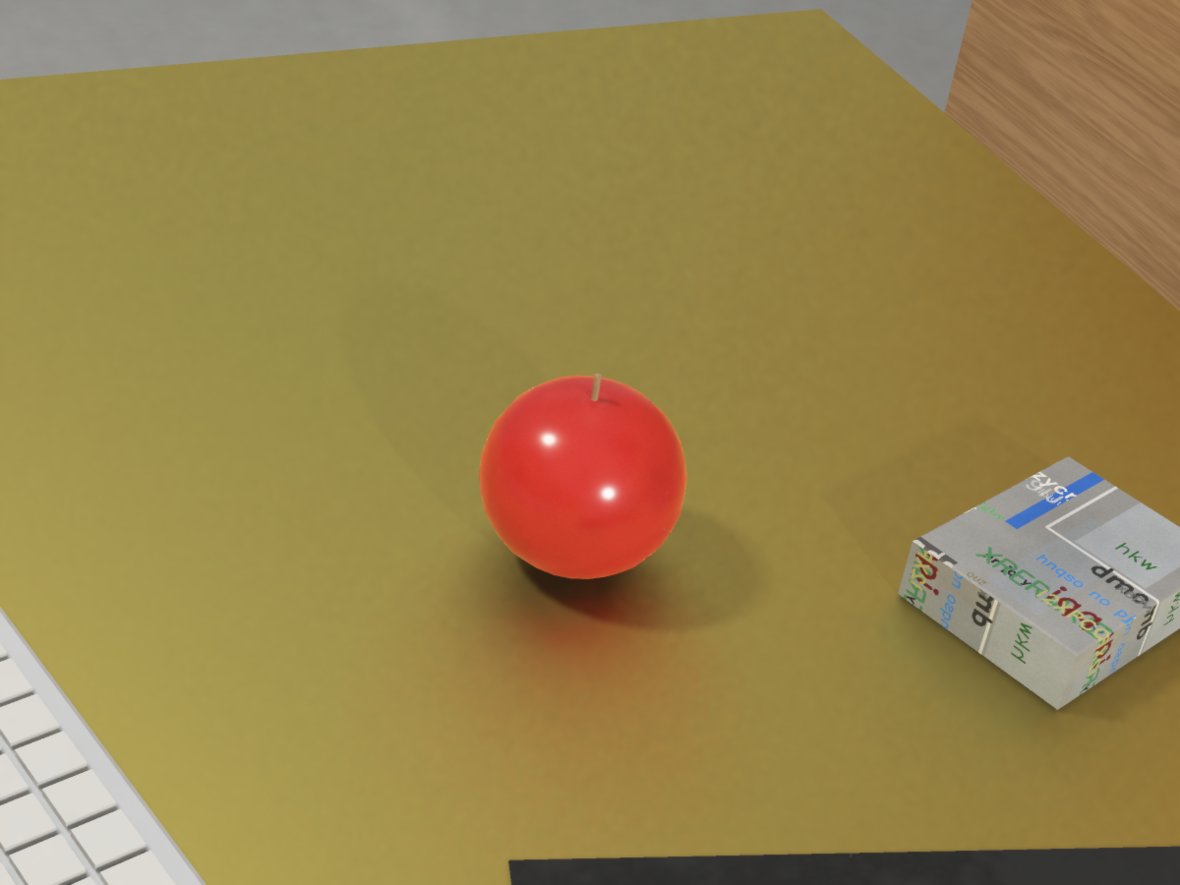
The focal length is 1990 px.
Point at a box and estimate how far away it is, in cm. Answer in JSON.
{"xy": [1052, 579], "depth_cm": 71.9}
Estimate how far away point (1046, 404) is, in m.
0.862
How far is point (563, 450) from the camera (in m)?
0.688
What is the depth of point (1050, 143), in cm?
119.5
